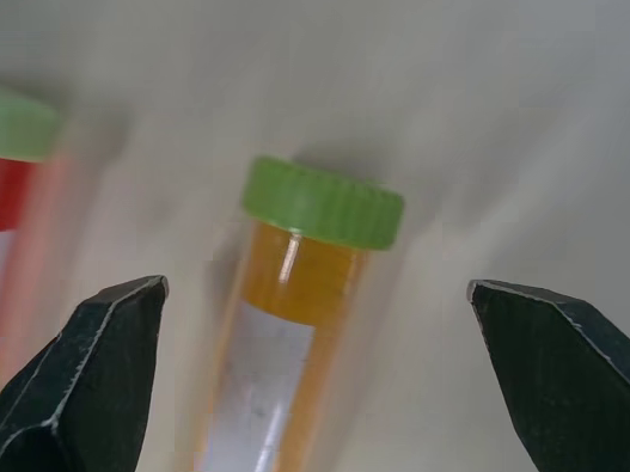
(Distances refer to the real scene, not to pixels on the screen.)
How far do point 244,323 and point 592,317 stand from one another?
0.068 metres

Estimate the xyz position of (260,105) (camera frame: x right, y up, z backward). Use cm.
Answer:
(-1.3, 3.2, -11.4)

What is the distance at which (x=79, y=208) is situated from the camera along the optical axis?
0.115 metres

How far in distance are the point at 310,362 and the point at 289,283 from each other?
20 millimetres

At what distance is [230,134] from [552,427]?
89 millimetres

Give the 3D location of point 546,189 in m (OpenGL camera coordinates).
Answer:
(0.058, 0.012, -0.122)

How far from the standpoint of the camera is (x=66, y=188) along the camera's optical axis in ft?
0.375

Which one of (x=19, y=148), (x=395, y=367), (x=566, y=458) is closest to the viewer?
(x=566, y=458)

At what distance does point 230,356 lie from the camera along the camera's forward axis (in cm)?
10.9

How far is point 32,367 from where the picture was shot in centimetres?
6.1

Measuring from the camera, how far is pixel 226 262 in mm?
120

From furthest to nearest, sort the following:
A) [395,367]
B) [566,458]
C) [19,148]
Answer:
[395,367]
[19,148]
[566,458]

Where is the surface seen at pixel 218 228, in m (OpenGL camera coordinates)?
(-0.024, 0.002, -0.118)

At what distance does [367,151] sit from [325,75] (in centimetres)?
2.1

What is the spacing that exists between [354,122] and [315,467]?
0.092 meters

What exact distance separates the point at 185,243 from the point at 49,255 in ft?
0.116

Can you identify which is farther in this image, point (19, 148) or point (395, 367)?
point (395, 367)

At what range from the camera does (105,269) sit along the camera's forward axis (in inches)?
4.64

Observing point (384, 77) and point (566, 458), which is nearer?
point (566, 458)

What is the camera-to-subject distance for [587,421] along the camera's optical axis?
7.0cm

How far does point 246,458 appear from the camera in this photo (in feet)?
0.357

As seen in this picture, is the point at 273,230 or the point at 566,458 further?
the point at 273,230

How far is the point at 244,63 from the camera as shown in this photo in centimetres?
11.3
